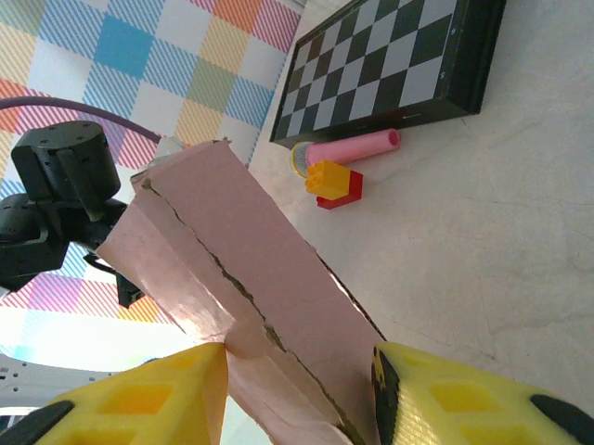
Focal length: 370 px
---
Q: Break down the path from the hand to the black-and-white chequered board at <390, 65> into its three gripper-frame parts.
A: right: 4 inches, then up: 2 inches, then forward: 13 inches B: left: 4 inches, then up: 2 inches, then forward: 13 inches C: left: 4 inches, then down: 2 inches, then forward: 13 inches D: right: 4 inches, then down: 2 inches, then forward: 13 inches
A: A
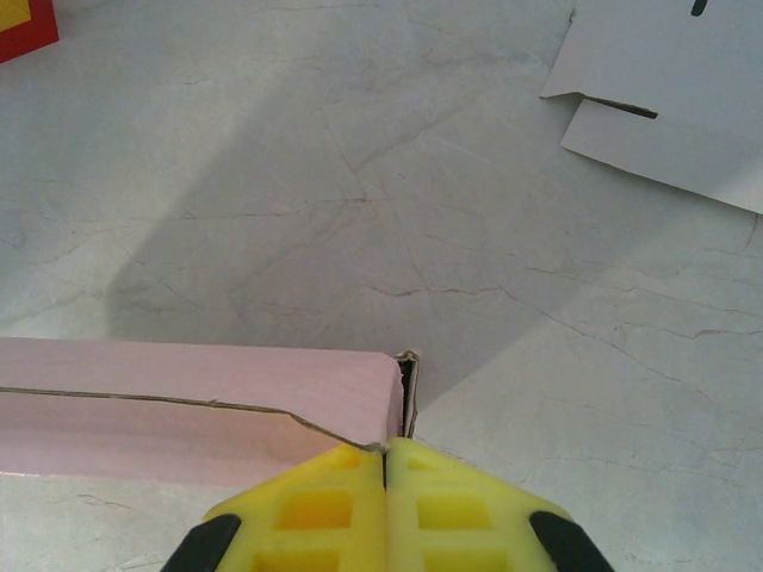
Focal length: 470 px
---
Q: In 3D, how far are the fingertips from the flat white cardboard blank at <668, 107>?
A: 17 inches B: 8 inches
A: B
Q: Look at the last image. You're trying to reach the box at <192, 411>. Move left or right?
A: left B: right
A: A
